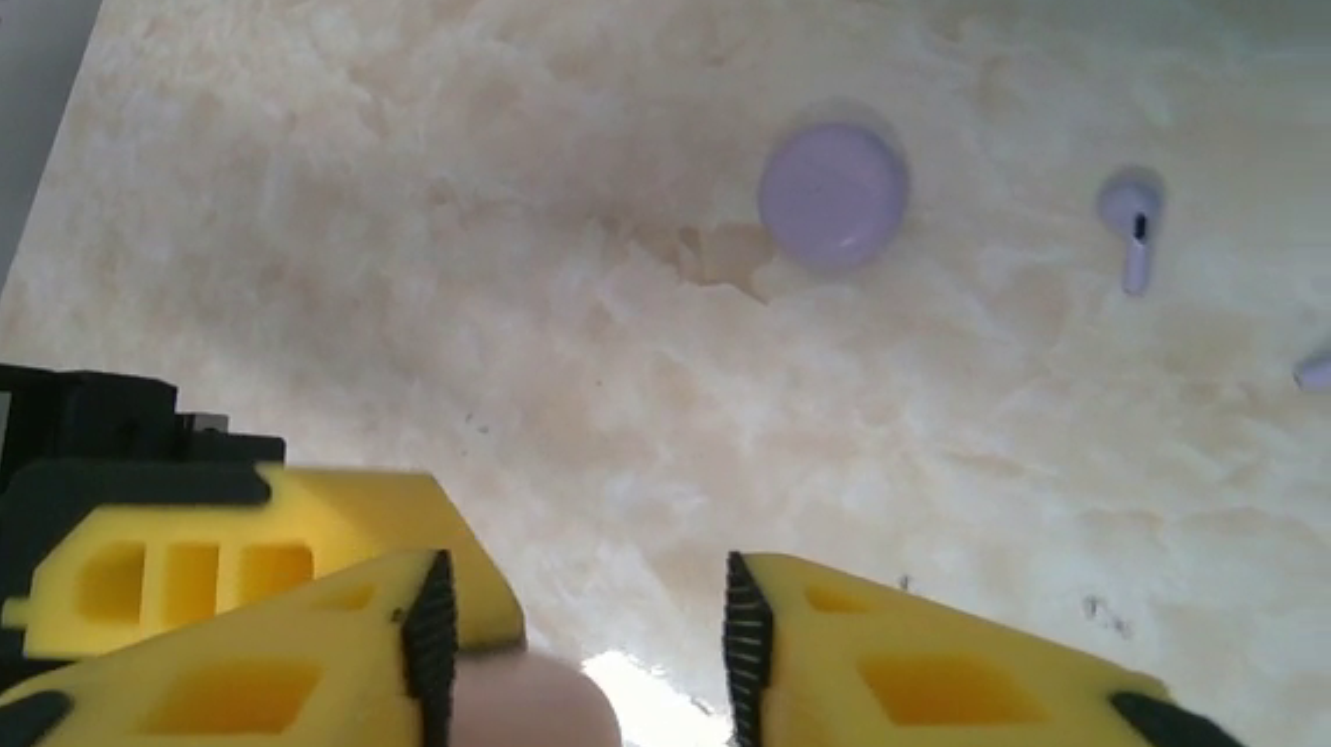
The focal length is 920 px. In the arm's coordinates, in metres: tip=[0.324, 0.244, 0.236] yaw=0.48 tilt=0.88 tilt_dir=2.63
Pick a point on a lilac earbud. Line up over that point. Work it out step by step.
Lilac earbud: pixel (1129, 219)
Spot straight below the gripper: (997, 518)
Gap right in the picture ≈ 0.047 m
Gap up in the picture ≈ 0.084 m
Picture right, in the arm's axes = (cos(yaw), sin(yaw)) = (cos(0.48), sin(0.48)) = (0.887, 0.462)
Picture up, in the arm's axes = (-sin(yaw), cos(yaw)) = (-0.462, 0.887)
Move = gap right * picture right + gap up * picture up = 0.047 * (0.887, 0.462) + 0.084 * (-0.462, 0.887) = (0.003, 0.096) m
Goal = tip + move = (0.324, 0.244) + (0.003, 0.096) = (0.327, 0.340) m
Length of the move = sqrt(0.003^2 + 0.096^2) = 0.096 m
Lined up before the move (within 0.02 m)? 0.096 >= 0.02, so no
